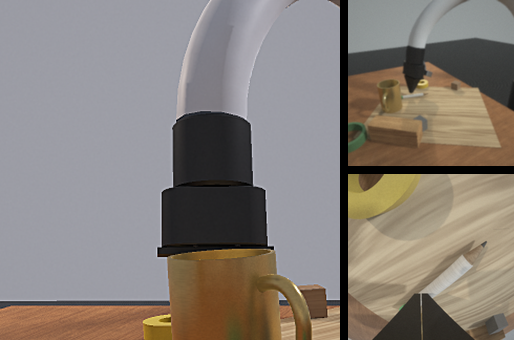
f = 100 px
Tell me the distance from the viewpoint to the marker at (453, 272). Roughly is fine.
The depth is 7 centimeters.
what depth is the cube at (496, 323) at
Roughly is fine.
It's about 14 centimeters away.
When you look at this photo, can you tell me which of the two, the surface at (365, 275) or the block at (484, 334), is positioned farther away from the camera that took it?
The block at (484, 334), I'd say.
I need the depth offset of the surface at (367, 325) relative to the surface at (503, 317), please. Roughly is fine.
Roughly 3 centimeters farther from the camera.
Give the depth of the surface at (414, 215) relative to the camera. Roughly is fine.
It's about 6 centimeters away.
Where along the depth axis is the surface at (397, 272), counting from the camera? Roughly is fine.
It's about 9 centimeters away.
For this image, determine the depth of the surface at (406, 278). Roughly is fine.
9 centimeters from the camera.
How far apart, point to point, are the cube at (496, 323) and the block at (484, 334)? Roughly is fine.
That's roughly 5 centimeters.
